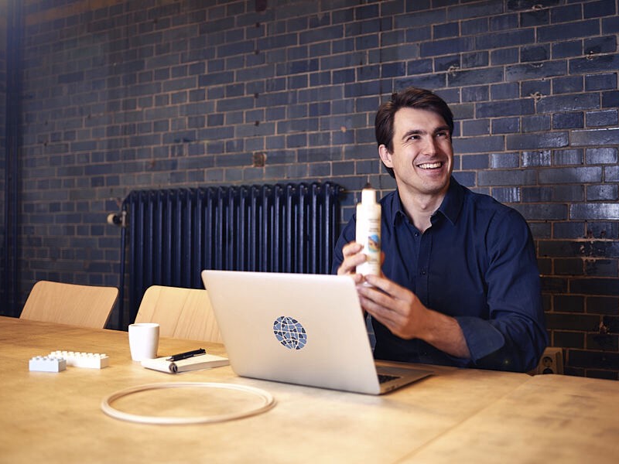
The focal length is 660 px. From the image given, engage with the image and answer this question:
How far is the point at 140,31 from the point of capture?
4.91 meters

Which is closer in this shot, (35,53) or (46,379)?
(46,379)

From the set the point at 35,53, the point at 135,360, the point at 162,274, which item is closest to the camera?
the point at 135,360

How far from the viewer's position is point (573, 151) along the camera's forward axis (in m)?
3.31

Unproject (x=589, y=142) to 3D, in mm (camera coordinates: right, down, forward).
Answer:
(1406, -449, 3280)

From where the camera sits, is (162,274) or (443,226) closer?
(443,226)

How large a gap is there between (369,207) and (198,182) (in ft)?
11.1

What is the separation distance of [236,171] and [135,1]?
5.44ft

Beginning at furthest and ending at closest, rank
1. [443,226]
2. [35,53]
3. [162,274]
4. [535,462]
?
1. [35,53]
2. [162,274]
3. [443,226]
4. [535,462]

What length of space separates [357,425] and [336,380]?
0.74 feet

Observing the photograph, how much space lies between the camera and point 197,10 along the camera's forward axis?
15.2ft

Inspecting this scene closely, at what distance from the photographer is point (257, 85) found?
434 centimetres

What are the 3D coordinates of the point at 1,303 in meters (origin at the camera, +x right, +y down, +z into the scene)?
(-2.59, 0.60, 5.52)

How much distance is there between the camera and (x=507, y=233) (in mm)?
1943

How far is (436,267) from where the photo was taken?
2084 mm

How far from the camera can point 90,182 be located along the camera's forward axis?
5151 mm

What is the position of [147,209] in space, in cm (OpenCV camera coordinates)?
(-116, -16, 472)

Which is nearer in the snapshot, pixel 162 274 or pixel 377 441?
pixel 377 441

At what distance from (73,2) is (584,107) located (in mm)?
4073

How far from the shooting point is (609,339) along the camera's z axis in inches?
128

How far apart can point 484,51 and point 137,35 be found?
2.68 meters

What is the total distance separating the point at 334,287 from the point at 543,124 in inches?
102

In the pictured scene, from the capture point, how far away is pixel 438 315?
155cm
